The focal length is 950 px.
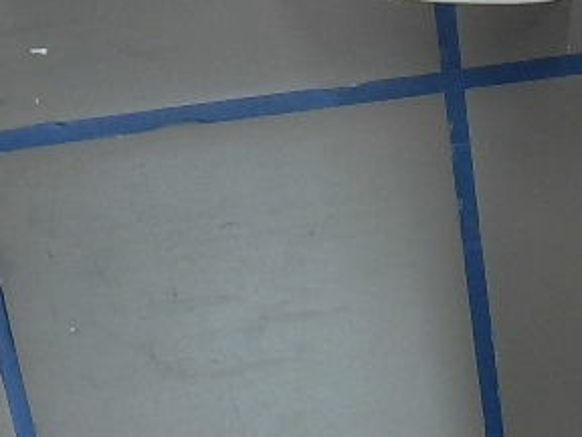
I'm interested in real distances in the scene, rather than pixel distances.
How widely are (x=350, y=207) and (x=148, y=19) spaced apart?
128 millimetres

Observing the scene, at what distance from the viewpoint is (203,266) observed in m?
0.479

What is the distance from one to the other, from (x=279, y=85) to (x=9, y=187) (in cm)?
14.1

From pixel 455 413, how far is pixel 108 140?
0.715ft

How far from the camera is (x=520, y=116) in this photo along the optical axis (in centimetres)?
45.0

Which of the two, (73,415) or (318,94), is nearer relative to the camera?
(318,94)

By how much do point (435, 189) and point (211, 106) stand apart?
0.114 metres

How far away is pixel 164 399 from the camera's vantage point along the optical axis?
49.1cm

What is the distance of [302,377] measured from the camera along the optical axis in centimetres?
48.1

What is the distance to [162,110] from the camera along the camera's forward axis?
0.472 meters

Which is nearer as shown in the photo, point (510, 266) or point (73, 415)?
point (510, 266)

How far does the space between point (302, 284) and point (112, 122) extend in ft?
0.389

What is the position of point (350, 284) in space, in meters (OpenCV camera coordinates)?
(0.030, 0.033, 0.472)

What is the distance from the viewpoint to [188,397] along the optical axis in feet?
1.606

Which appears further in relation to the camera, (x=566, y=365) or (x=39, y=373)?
(x=39, y=373)

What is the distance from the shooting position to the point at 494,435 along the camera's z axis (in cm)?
47.3

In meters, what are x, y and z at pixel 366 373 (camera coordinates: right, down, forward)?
(0.038, 0.078, 0.477)

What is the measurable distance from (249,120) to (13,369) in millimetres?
175

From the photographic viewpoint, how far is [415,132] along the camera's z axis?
0.458m

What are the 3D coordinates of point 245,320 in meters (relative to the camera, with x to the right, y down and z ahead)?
(-0.023, 0.051, 0.481)

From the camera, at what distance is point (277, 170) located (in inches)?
18.44
